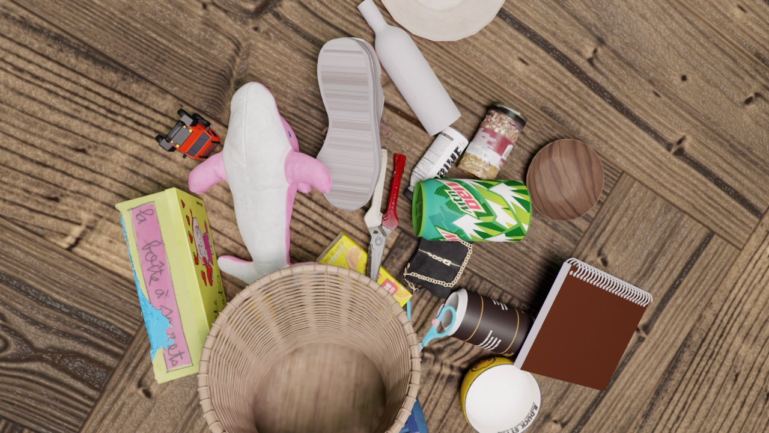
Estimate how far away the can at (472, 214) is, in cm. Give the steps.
Edges: (412, 210), (532, 210)
Real size ≈ 16.1 cm
Size in the image = 532 - 412 = 120 px
Focal length ≈ 550 px
Depth = focal length * real size / size in the image = 550 * 16.1 / 120 = 73.8 cm
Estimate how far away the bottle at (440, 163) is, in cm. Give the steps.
Edges: (458, 131), (408, 199)
Real size ≈ 11.8 cm
Size in the image = sqrt((458 - 408)^2 + (199 - 131)^2) = 84 px
Depth = focal length * real size / size in the image = 550 * 11.8 / 84 = 77.3 cm
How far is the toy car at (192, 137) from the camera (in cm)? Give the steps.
Edges: (177, 110), (220, 143)
Real size ≈ 6.8 cm
Size in the image = sqrt((220 - 177)^2 + (143 - 110)^2) = 54 px
Depth = focal length * real size / size in the image = 550 * 6.8 / 54 = 69.3 cm
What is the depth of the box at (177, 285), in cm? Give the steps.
Edges: (156, 192), (197, 372)
Real size ≈ 22.9 cm
Size in the image = sqrt((197 - 156)^2 + (372 - 192)^2) = 185 px
Depth = focal length * real size / size in the image = 550 * 22.9 / 185 = 68.1 cm
